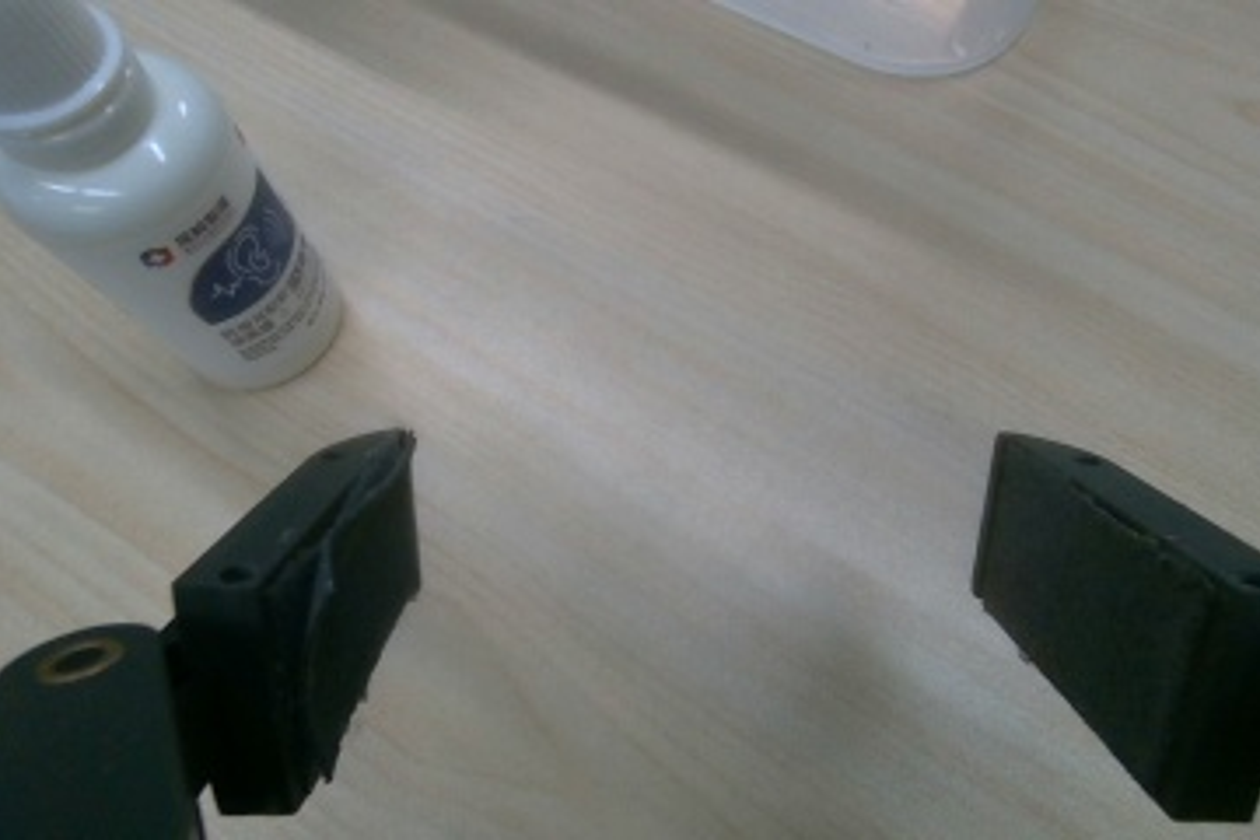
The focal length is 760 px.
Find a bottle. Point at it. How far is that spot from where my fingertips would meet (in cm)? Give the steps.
Where the fingertips would meet: pixel (685, 463), depth ~ 11.2 cm
Bottle: pixel (145, 211), depth ~ 9.6 cm
Forward = object depth - fingertip depth = 9.6 - 11.2 = -1.6 cm
Right of the fingertips ~ -7.0 cm
Down from the fingertips ~ -3.3 cm
Straight-line distance = sqrt(forward**2 + right**2 + down**2) = sqrt((-1.6)**2 + (-7.0)**2 + (-3.3)**2) = 7.9 cm
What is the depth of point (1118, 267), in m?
0.150
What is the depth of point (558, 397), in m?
0.140
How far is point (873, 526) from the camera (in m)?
0.131
